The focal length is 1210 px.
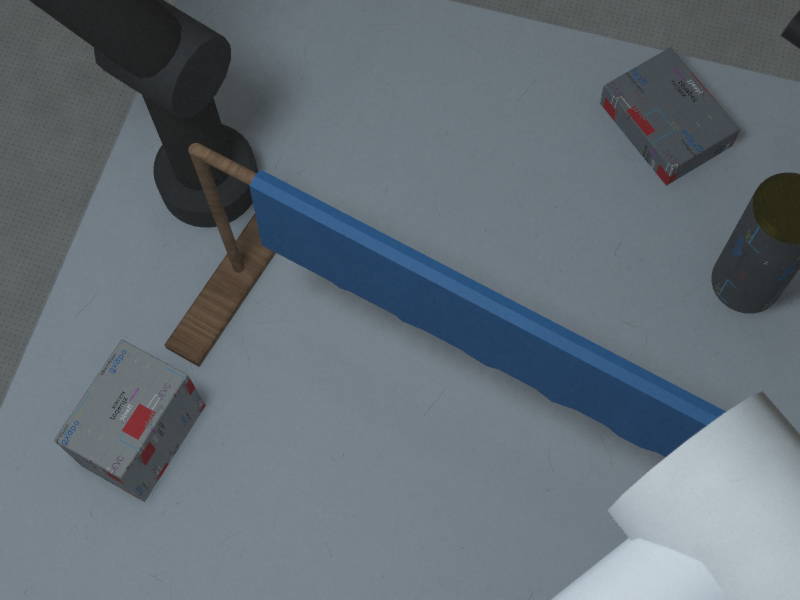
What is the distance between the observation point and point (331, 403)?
0.90 metres

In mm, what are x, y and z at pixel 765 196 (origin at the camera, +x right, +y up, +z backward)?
(242, 69, -802)

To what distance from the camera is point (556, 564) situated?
84.8 cm

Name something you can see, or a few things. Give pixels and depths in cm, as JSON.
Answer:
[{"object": "box", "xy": [131, 420], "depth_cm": 81.6}]

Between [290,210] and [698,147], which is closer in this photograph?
[290,210]

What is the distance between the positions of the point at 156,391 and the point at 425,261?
22.8 cm

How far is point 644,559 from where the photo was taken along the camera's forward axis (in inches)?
14.91

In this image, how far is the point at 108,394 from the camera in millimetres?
823

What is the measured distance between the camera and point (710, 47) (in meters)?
1.99

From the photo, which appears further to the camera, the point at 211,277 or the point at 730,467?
the point at 211,277

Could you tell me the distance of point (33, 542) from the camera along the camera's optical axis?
33.92 inches

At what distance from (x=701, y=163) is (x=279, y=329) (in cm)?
35.8

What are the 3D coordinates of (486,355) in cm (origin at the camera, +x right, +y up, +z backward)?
(5.4, -3.5, -76.0)

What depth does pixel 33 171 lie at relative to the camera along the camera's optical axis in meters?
1.93

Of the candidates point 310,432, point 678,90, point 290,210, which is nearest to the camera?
point 290,210

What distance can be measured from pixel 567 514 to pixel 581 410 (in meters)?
0.13

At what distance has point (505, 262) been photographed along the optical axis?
3.066 ft

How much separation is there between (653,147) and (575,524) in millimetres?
298
